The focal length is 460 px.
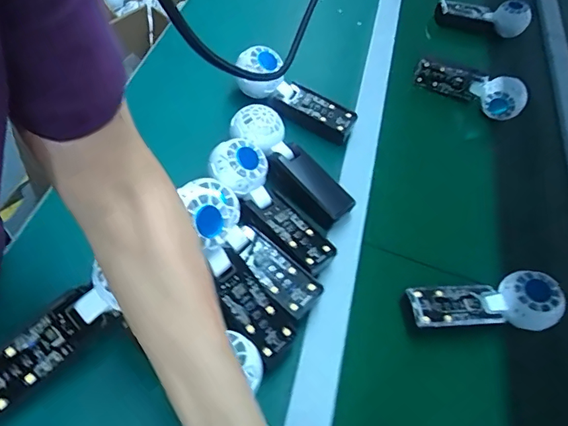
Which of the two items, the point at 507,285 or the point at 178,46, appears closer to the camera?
the point at 507,285

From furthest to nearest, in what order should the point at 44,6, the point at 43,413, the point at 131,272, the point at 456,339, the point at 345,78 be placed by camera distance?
the point at 345,78 > the point at 456,339 > the point at 43,413 > the point at 131,272 > the point at 44,6

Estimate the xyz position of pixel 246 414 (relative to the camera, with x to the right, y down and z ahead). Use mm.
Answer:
(-23, 123, 282)

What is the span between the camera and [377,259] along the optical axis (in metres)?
0.536

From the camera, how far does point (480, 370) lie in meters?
0.458

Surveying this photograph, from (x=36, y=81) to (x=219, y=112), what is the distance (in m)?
0.424

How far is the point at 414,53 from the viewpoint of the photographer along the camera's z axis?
0.810 meters

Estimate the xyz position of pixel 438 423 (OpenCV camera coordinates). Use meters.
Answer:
(0.150, 0.205, 0.449)

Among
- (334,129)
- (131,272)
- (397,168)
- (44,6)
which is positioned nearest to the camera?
(44,6)

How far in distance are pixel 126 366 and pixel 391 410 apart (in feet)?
0.870

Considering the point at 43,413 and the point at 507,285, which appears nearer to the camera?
the point at 43,413

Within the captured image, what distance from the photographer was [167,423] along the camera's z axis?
0.425m

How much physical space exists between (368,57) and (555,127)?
0.357m

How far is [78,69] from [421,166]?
0.672 m

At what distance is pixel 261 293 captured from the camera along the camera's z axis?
423mm

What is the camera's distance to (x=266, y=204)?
502mm

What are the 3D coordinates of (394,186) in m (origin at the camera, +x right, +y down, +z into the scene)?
(0.199, -0.047, 0.831)

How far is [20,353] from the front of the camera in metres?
0.355

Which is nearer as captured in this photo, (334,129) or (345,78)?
(334,129)

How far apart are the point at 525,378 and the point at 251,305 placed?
1.139ft

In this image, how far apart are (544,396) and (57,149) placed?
55.6 centimetres

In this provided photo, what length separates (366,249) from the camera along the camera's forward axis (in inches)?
21.57

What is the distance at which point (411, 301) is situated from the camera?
48.2cm
